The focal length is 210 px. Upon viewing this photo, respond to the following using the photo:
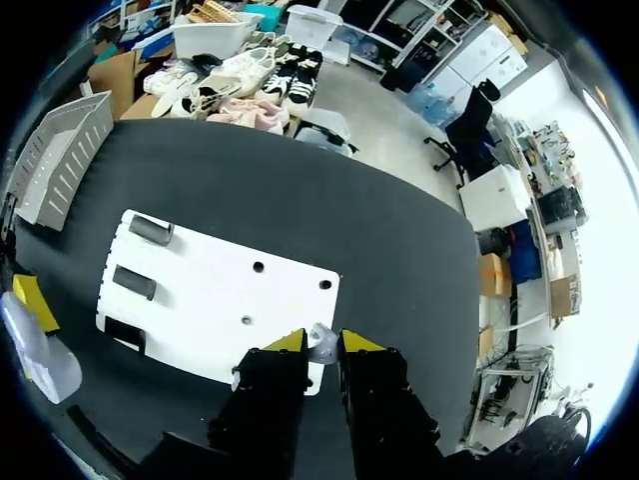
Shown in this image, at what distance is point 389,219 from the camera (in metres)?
0.331

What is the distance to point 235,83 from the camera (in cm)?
49.5

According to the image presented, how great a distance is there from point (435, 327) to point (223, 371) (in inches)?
13.12

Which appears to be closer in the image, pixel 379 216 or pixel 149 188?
pixel 149 188

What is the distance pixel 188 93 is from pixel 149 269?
608mm

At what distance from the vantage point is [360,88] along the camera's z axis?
69.79 inches

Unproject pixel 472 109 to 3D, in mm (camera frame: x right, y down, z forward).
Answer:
(1290, -1228, 1169)

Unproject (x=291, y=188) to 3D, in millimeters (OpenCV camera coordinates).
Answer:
(-45, -86, 278)

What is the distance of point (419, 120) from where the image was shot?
80.16 inches

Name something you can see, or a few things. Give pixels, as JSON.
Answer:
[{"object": "earbud", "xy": [323, 342]}]

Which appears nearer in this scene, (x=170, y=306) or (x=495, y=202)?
(x=170, y=306)

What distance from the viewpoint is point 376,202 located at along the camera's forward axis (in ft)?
1.082

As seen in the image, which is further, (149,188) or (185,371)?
(149,188)

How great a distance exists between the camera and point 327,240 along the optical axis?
0.914 feet

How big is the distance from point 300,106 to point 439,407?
2.990 feet

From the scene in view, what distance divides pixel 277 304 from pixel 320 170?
204 mm

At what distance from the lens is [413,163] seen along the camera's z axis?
5.460 ft

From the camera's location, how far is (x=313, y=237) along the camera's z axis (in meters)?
0.272
